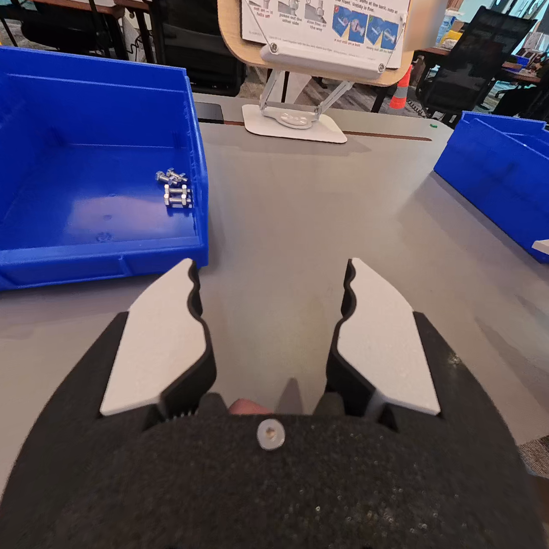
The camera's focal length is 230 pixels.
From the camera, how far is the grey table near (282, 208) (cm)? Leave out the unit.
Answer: 32.3
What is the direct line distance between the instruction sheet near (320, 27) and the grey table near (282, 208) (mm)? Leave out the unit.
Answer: 299
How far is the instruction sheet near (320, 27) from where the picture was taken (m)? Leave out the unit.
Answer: 0.358
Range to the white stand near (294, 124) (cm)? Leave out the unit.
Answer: 50.3
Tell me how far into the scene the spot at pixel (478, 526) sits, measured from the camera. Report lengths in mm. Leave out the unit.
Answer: 38
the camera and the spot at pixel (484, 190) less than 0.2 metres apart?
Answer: No
